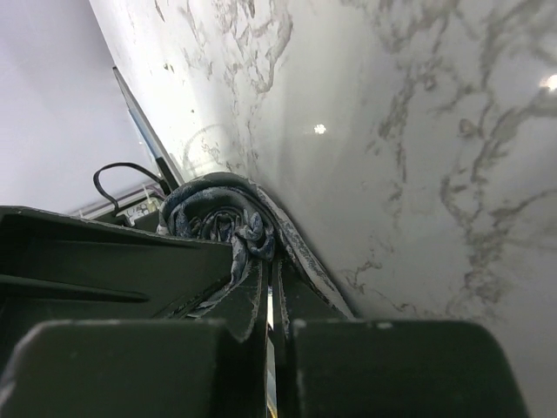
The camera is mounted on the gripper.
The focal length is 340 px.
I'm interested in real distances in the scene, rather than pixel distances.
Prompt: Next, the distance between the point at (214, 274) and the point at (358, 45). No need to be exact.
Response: Approximately 9 cm

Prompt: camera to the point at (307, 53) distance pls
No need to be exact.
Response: Approximately 7 cm

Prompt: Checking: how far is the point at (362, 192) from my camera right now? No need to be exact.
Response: Approximately 8 cm

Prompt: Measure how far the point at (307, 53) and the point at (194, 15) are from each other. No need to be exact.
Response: Approximately 7 cm

